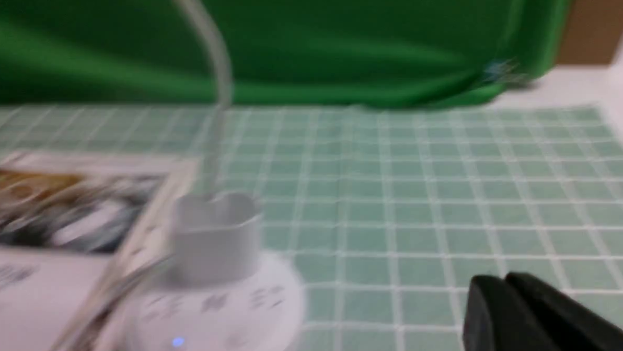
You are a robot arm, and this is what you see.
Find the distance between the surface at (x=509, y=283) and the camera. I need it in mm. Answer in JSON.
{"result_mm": 101}
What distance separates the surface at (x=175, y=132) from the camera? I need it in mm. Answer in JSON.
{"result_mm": 632}
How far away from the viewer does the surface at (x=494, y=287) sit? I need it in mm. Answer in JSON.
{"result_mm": 100}
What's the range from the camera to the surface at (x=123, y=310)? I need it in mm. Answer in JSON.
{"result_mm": 392}
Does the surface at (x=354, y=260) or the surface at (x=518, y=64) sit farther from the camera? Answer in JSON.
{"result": "surface at (x=518, y=64)"}
